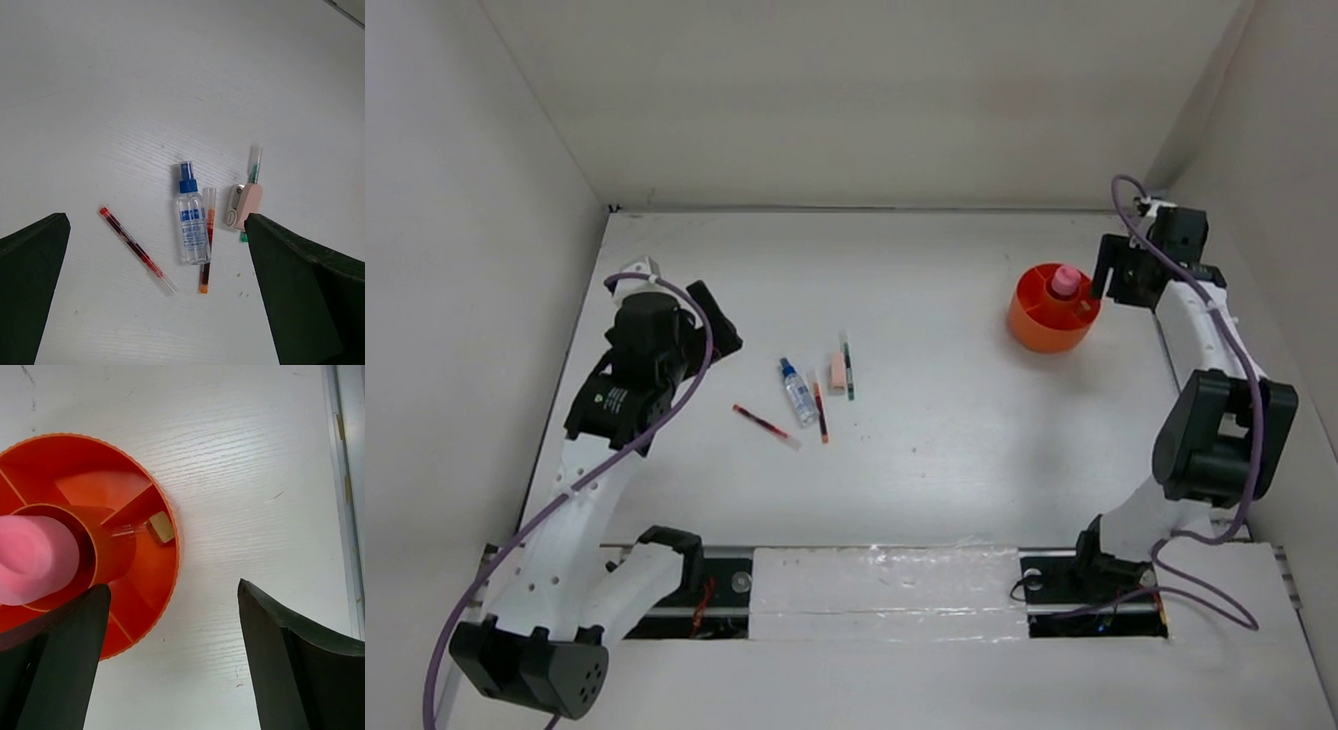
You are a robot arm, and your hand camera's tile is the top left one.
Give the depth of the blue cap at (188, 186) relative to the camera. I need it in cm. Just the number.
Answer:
38
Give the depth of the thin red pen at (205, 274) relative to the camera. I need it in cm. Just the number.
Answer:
39
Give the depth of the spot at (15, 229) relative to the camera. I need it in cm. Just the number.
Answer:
31
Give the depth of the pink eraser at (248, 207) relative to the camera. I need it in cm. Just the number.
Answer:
39
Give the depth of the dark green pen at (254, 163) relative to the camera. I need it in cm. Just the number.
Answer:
44
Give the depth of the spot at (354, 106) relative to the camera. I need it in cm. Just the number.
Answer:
54
